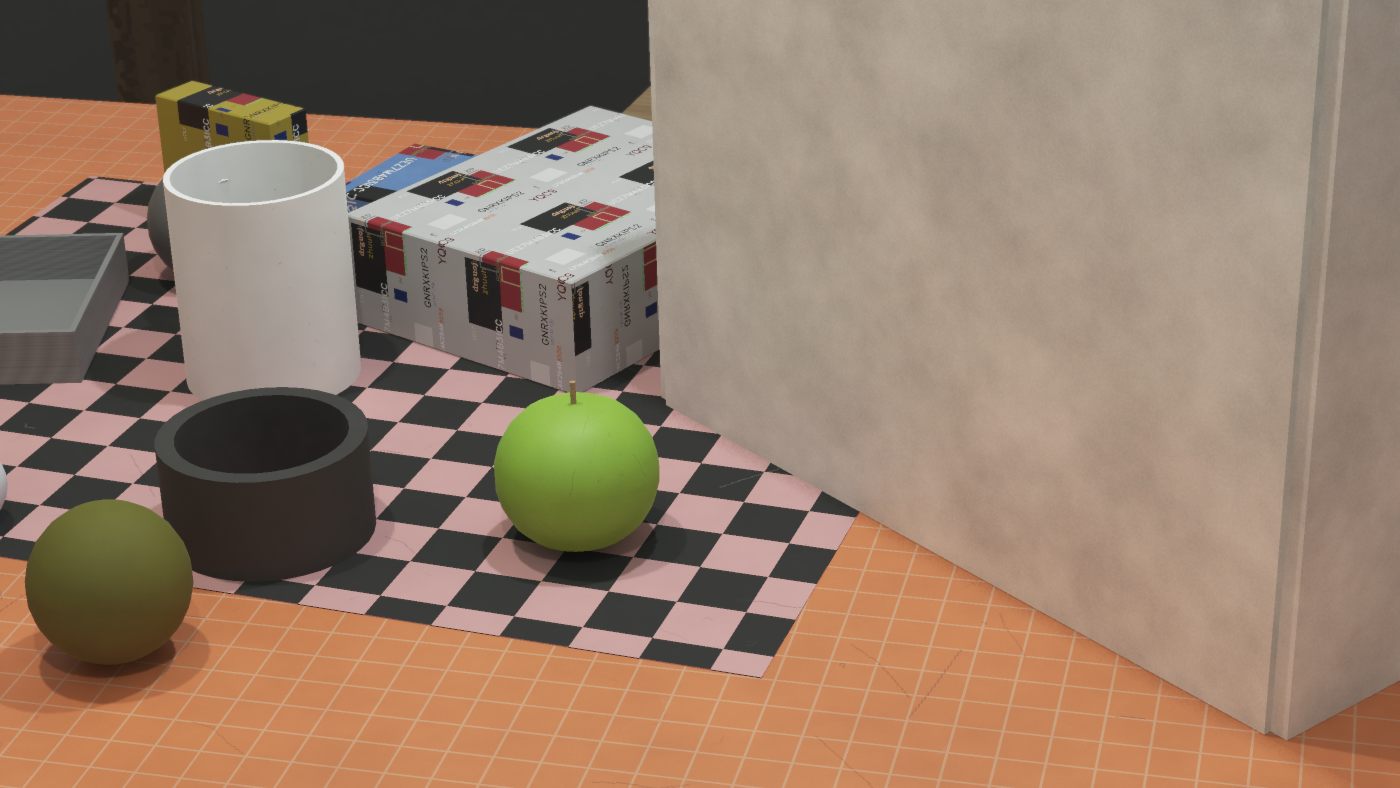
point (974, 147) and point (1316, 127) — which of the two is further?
point (974, 147)

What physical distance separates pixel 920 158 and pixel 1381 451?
0.22 metres

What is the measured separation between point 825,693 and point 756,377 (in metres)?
0.21

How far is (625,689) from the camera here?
1.08m

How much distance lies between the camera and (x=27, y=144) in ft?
5.43

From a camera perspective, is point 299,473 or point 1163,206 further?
point 299,473

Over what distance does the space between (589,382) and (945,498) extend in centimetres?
23.7

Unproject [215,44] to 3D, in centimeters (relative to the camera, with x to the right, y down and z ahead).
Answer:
(-73.4, -53.0, 412.0)

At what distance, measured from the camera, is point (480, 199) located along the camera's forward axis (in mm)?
1393

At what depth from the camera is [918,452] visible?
3.814 feet

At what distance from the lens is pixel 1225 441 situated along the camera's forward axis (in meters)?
1.01

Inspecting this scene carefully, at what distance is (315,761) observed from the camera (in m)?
1.04

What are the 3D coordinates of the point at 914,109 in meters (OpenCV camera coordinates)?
(0.087, -0.115, 1.099)

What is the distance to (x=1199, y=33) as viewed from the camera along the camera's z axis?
3.156 feet

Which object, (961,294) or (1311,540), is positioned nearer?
(1311,540)

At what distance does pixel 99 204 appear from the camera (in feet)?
5.13

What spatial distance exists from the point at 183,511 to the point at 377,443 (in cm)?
13.9
